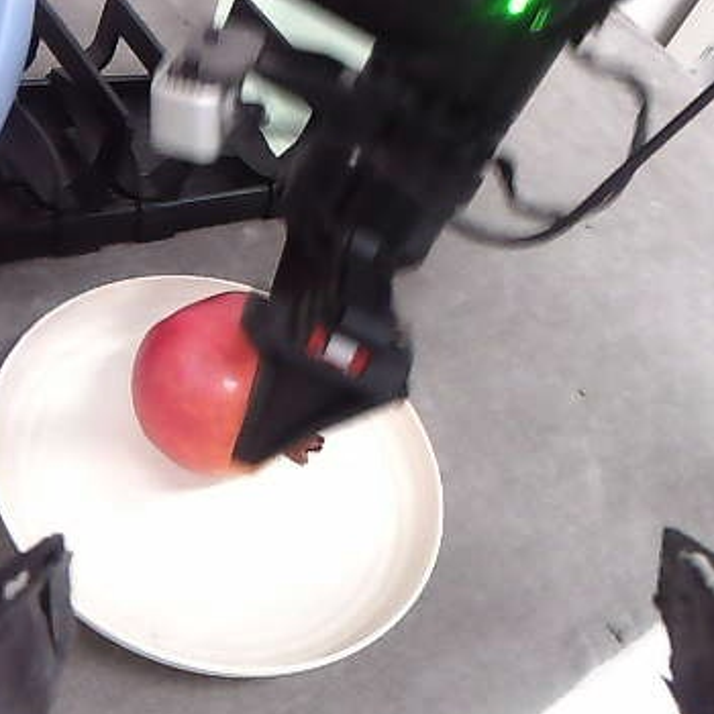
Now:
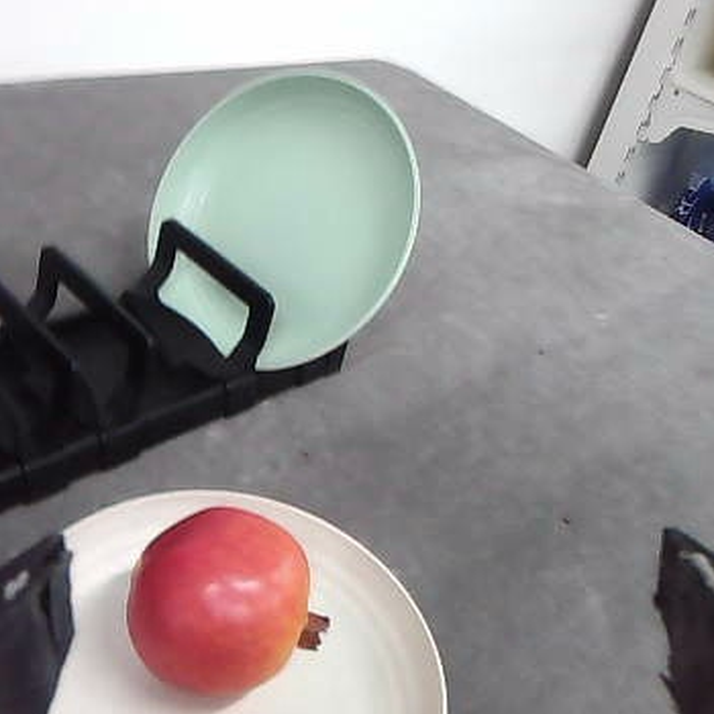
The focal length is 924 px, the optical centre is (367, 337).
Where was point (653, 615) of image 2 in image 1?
[648, 497]
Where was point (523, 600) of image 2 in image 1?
[526, 457]
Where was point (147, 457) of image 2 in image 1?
[182, 241]
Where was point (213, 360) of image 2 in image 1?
[262, 157]
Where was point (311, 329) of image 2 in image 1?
hidden
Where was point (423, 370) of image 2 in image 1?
[468, 217]
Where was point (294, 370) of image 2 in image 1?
hidden
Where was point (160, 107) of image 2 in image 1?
out of view
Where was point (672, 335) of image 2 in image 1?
out of view
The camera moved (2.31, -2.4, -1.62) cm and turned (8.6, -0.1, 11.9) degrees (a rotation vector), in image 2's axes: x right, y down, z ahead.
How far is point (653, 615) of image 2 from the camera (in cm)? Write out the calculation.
Same point in image 1: (648, 497)
Lens distortion: small
Without the rotation = (648, 497) rotated by (-8.6, 0.1, -11.9) degrees = (702, 579)
Shift in x = 702 - 653 = 49 px
Pixels from centre = 702 - 367 = 335 px
Depth = (focal length × move right - pixels from centre × move ahead) / shift = (924 × 2.31 - 335 × (-1.62)) / 49 = (2134.44 - (-542.7)) / 49 = 2677.14 / 49 = 54.6 cm
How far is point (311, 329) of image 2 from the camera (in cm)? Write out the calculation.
Same point in image 1: hidden, so can't triangulate
Depth ≈ 58.9 cm
